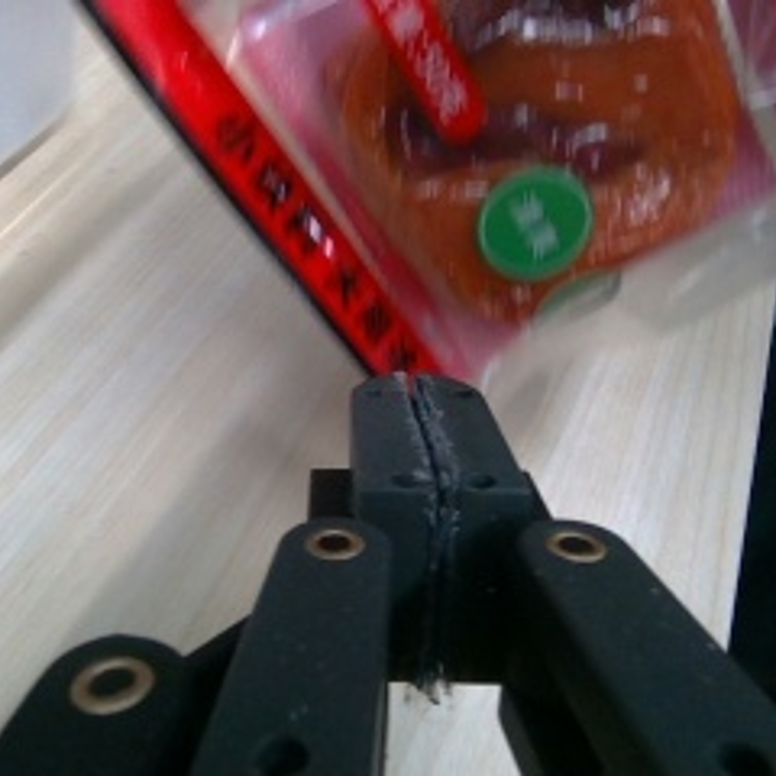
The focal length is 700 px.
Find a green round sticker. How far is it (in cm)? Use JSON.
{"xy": [538, 208], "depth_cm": 11.8}
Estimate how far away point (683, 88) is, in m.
0.11
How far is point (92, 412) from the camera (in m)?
0.15
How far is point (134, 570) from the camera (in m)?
0.14
